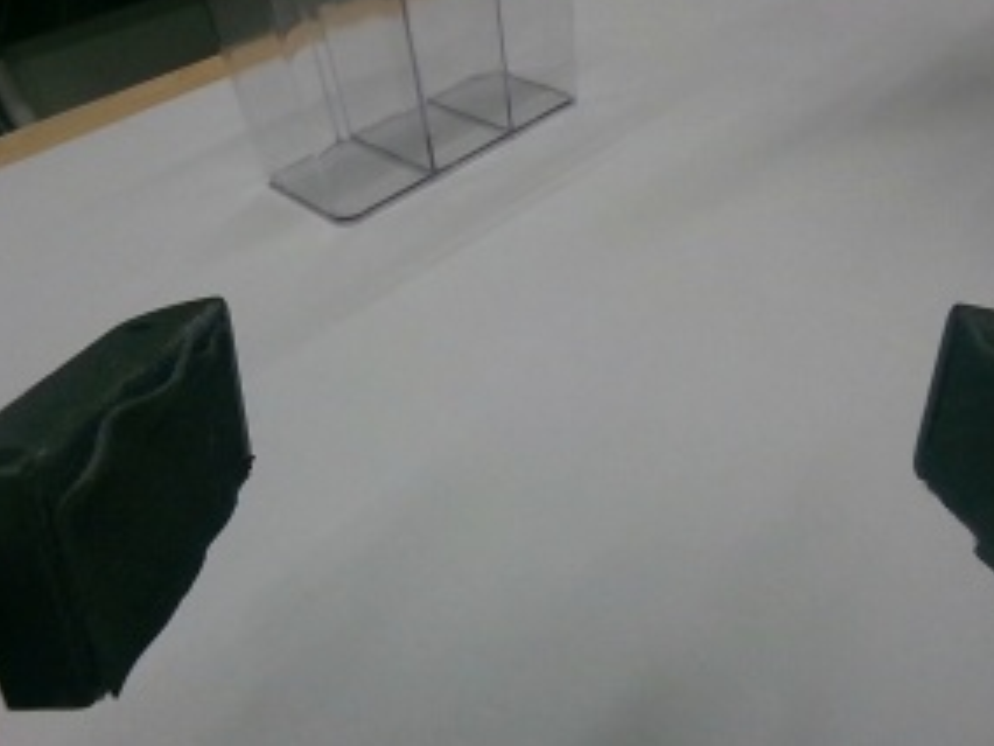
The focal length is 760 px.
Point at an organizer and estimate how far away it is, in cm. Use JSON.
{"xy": [397, 43], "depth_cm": 25.6}
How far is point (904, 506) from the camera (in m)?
0.167
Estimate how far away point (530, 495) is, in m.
0.178
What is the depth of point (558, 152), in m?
0.306
